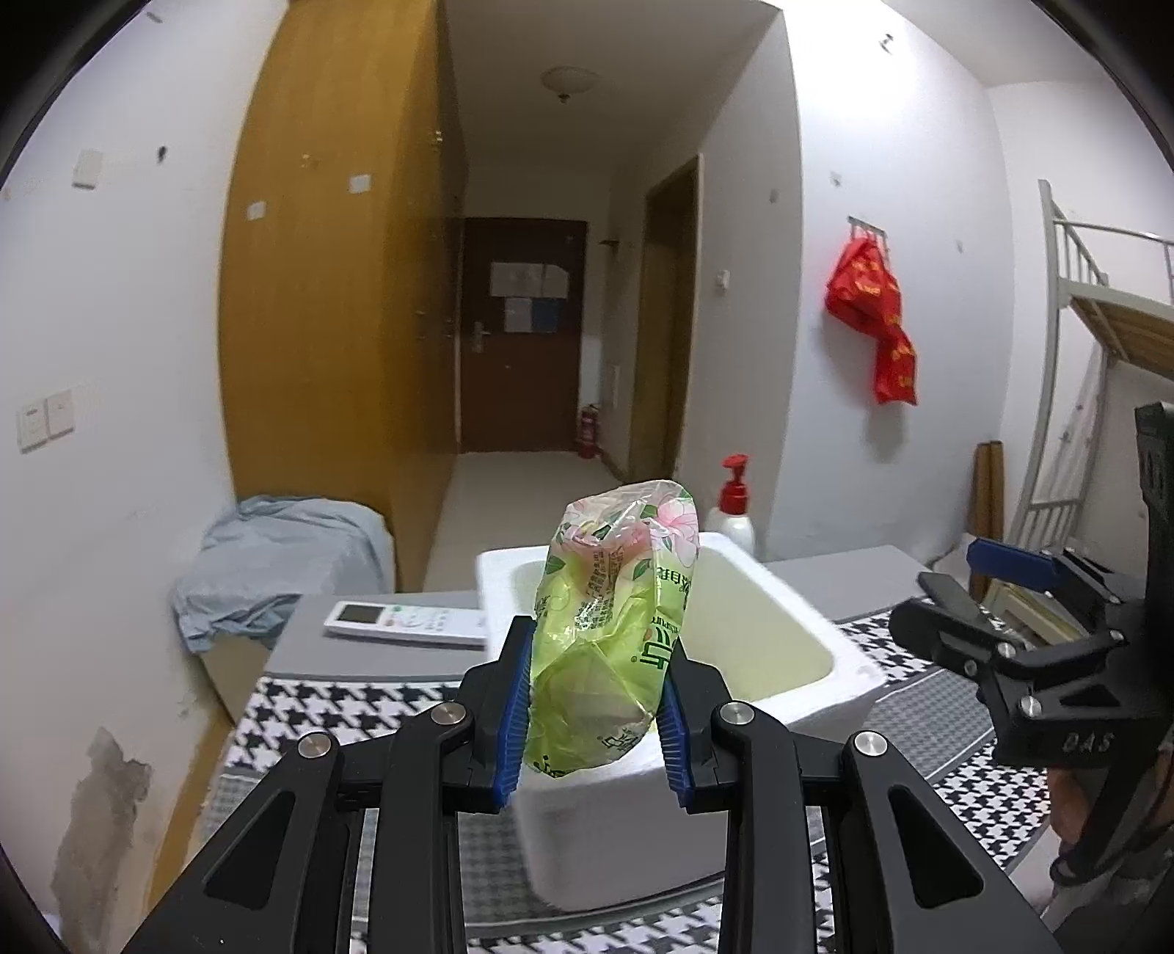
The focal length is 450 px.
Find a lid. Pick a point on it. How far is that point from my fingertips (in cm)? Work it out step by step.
Where the fingertips would meet: at (589, 628), depth ≈ 13.1 cm
Lid: at (735, 494), depth ≈ 39.6 cm
Ahead = object depth - fingertip depth = 39.6 - 13.1 = 26.5 cm
Right of the fingertips ≈ 13.2 cm
Down from the fingertips ≈ -4.9 cm
Total distance = sqrt(ahead^2 + right^2 + down^2) = sqrt(26.5^2 + 13.2^2 + (-4.9)^2) = 30.0 cm
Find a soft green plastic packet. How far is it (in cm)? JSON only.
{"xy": [613, 591], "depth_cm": 11.2}
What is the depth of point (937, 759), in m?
0.27
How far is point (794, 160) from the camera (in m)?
1.08
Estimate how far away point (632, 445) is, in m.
2.99
